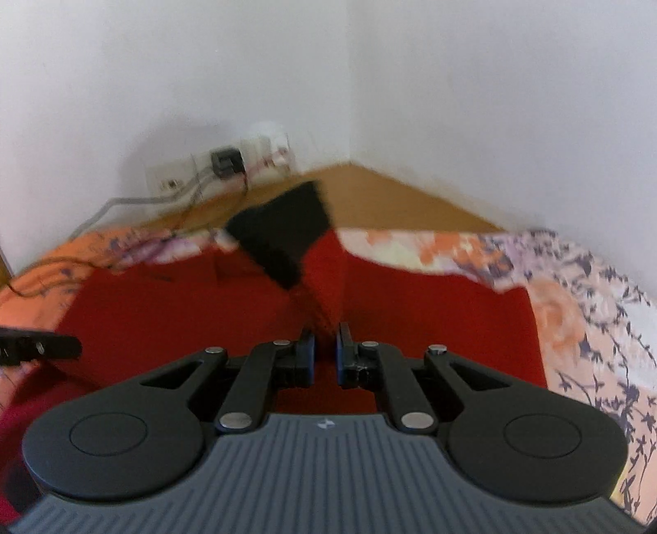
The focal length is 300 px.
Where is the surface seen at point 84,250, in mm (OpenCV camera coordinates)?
(-378, -10, 363)

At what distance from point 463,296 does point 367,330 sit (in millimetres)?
98

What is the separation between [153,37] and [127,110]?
127 mm

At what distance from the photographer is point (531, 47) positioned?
0.250 meters

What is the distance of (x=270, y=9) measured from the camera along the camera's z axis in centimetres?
40.7

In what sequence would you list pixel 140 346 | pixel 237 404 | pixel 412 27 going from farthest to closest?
pixel 412 27
pixel 140 346
pixel 237 404

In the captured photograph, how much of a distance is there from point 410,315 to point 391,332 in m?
0.026

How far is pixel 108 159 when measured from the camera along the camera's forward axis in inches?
15.27

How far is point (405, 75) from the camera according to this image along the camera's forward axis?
0.444 meters

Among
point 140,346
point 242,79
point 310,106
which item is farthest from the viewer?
point 310,106

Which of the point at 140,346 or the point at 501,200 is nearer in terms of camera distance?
the point at 140,346

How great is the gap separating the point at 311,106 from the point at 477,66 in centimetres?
33.1

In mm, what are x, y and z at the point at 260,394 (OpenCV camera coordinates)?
(-16, 32, 65)

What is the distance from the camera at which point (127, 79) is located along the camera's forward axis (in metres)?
0.345

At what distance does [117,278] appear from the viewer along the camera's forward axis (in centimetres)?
30.7

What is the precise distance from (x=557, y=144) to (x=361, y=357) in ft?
1.233

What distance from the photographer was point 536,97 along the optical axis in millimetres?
283

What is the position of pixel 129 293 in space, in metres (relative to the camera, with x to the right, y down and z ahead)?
(-0.219, 0.041, 0.285)

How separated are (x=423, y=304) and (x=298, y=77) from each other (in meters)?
0.476

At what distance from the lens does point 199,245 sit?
37.3 cm

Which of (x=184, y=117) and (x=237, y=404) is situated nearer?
(x=237, y=404)

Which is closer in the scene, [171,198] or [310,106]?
[171,198]

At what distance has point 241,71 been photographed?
448mm
